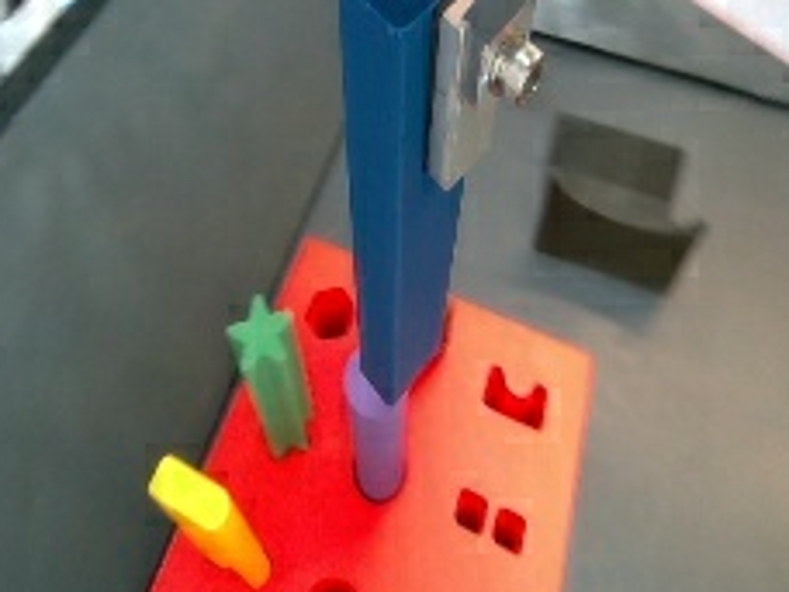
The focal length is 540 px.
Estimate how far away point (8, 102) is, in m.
0.365
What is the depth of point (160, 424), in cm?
38.9
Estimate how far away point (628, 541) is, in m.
0.381
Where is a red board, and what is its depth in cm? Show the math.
Pixel: (434, 524)
Opposite edges: (218, 434), (562, 581)
Size in pixels = √((562 - 218)² + (581 - 434)²) = 374 px
True size ≈ 23.2 cm
Depth = focal length · true size / size in pixels = 540 · 23.2 / 374 = 33.5 cm
